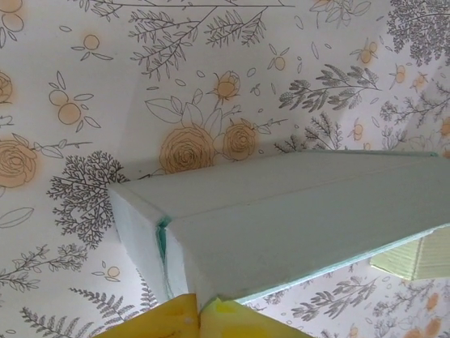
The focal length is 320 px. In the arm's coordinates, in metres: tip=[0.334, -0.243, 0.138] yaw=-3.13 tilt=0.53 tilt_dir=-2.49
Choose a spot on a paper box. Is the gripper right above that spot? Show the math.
Paper box: at (240, 231)
Spot straight below the gripper: (165, 274)
Error right in the image ~ 0.019 m
Error up in the image ~ 0.020 m
Image right, in the arm's axes = (cos(yaw), sin(yaw)) = (cos(-3.13), sin(-3.13)) = (-1.000, -0.012)
Image up, in the arm's axes = (-sin(yaw), cos(yaw)) = (0.012, -1.000)
Move = error right * image right + error up * image up = 0.019 * (-1.000, -0.012) + 0.020 * (0.012, -1.000) = (-0.019, -0.020) m
Target = tip + move = (0.334, -0.243) + (-0.019, -0.020) = (0.315, -0.263) m
Length of the move = sqrt((-0.019)**2 + (-0.020)**2) = 0.028 m
Lined up (within 0.02 m)? 0.028 >= 0.02, so no
